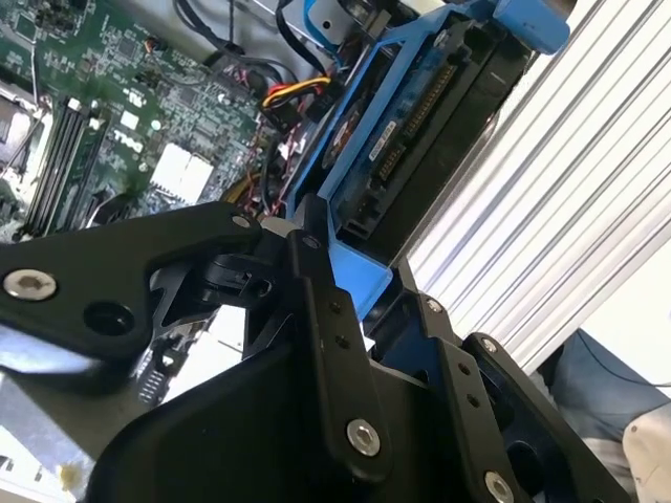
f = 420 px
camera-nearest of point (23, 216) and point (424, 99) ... point (424, 99)
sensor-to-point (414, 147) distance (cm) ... 12.3
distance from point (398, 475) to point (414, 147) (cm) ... 8.8
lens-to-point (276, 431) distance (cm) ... 6.7
